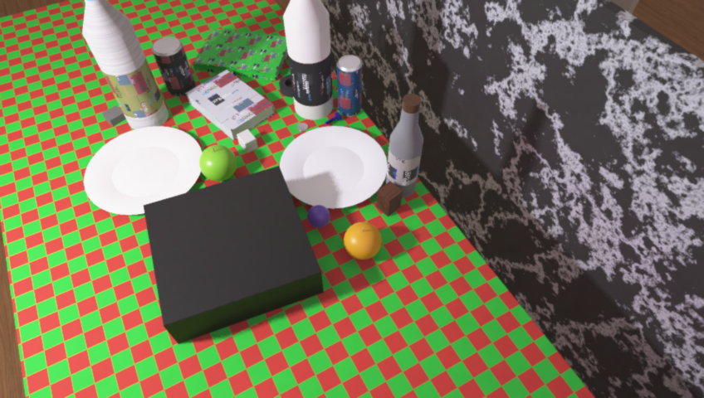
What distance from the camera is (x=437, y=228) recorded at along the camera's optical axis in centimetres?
92.3

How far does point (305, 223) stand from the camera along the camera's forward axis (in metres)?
0.929

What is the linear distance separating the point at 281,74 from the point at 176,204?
478 mm

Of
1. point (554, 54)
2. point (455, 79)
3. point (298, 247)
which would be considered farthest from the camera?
point (455, 79)

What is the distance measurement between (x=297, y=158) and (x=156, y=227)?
0.316m

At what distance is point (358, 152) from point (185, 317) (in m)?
0.486

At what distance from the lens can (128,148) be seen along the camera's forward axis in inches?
40.68

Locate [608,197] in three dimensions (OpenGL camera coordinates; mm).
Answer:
(479, 2, -909)

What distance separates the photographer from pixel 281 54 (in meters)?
1.199

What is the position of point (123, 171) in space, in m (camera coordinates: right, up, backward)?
(-0.471, 0.057, -1.001)

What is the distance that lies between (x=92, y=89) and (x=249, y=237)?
0.646 metres

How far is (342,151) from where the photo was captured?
1034mm

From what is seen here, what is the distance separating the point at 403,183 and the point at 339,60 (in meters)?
0.297

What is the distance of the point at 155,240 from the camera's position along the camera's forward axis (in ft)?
2.674

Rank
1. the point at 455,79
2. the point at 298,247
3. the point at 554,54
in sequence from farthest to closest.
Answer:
the point at 455,79, the point at 554,54, the point at 298,247

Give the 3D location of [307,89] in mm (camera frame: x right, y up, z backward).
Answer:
(-94, 231, -1027)

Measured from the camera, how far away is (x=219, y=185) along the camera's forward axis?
885mm

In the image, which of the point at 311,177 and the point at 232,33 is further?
the point at 232,33

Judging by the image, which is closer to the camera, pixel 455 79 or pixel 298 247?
pixel 298 247

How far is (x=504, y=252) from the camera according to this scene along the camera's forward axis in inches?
51.73

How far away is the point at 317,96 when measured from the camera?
1044 millimetres

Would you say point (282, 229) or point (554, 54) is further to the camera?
point (554, 54)

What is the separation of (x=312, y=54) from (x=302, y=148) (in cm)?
19.4
